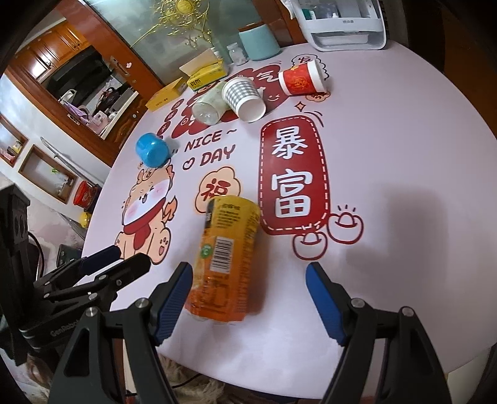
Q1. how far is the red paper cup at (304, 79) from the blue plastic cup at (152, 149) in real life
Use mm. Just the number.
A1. 330

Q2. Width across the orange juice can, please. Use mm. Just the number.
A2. 52

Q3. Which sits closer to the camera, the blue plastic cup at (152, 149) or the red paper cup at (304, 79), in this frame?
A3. red paper cup

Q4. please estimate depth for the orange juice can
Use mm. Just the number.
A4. 154

